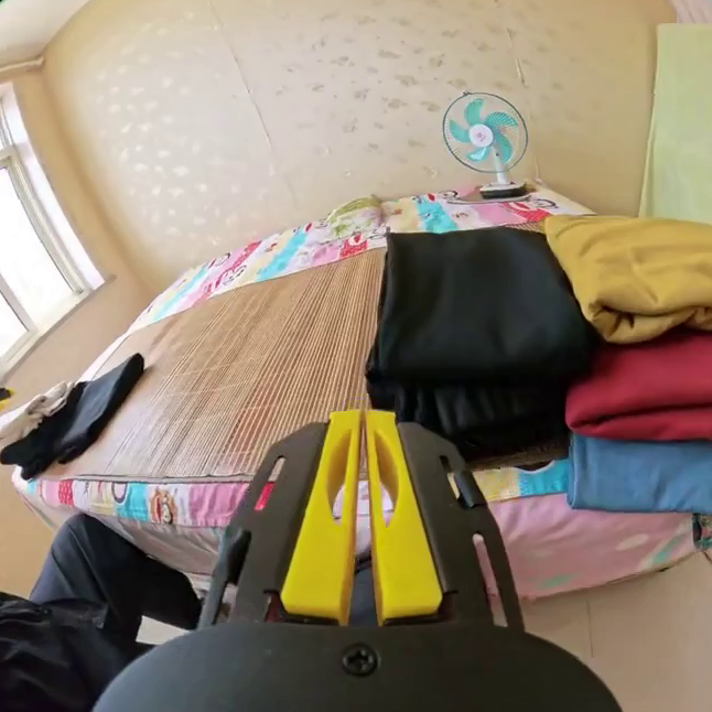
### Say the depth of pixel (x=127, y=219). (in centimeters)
I'd estimate 198.0 cm.

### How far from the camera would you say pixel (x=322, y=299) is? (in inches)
Its depth is about 36.5 in.

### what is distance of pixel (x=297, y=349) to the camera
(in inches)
Maybe 28.8 in.

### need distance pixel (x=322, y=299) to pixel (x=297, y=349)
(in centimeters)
25.1 cm or so.

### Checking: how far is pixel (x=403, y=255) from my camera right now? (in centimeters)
The depth is 55.9 cm.

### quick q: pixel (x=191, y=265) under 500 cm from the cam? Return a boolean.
True

